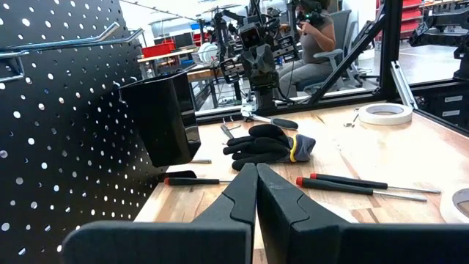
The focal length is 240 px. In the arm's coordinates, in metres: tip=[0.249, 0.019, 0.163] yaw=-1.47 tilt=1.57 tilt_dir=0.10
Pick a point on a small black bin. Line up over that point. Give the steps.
Small black bin: at (163, 118)
Where the gripper would land: below the picture
Offset right in the picture: about -0.123 m
Offset up in the picture: about 0.239 m
Picture right, in the arm's axes = (cos(yaw), sin(yaw)) = (cos(-1.47), sin(-1.47)) = (0.101, -0.995)
Picture up, in the arm's axes = (-sin(yaw), cos(yaw)) = (0.995, 0.101)
Move = offset right * picture right + offset up * picture up = -0.123 * (0.101, -0.995) + 0.239 * (0.995, 0.101) = (0.225, 0.147) m
Target = tip + move = (0.249, 0.019) + (0.225, 0.147) = (0.474, 0.166) m
Distance to move = sqrt(0.225^2 + 0.147^2) = 0.269 m
Lined up to begin with (within 0.02 m)? 0.269 >= 0.02, so no
